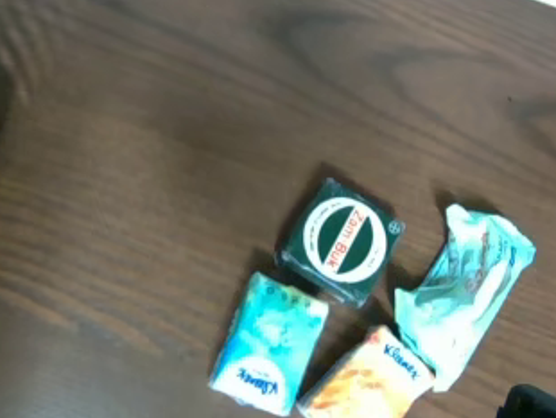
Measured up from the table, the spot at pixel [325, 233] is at 1.0 in.
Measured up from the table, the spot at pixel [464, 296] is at 1.5 in.
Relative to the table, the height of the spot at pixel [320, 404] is 1.1 in.
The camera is 15.3 in above the table.
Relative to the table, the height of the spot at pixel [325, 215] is 1.0 in.
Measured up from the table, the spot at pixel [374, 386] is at 1.2 in.
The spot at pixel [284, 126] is 0.0 in above the table.
